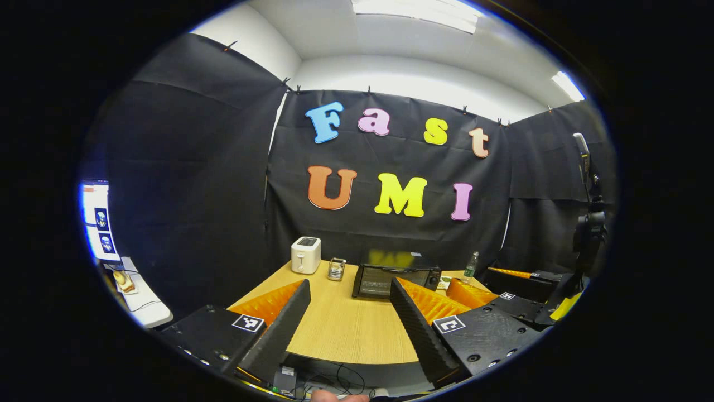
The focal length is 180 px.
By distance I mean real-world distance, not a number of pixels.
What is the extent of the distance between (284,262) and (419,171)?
44.69 inches

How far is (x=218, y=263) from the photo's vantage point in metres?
0.654

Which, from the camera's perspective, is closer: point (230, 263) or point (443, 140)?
point (230, 263)

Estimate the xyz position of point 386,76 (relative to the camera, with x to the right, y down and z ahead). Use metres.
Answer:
(0.249, -1.219, 1.097)

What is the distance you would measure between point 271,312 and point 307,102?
138.9 centimetres

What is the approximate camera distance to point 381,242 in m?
1.110

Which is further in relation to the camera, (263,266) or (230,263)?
(263,266)

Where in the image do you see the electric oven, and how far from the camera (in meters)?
(377,281), 0.613 meters

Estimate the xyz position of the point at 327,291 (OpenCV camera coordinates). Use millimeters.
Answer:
(-121, 407, 654)

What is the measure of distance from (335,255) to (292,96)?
133.8 centimetres

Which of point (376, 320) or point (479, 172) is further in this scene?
point (479, 172)

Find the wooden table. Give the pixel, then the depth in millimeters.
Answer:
(340,335), 393 millimeters

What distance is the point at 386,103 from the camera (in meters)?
1.086

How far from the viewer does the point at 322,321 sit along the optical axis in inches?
17.68

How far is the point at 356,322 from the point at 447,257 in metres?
0.883

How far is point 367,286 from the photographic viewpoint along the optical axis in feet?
2.021

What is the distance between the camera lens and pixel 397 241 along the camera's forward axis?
1.111m

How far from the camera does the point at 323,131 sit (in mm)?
1080

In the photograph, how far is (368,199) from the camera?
112.3 centimetres
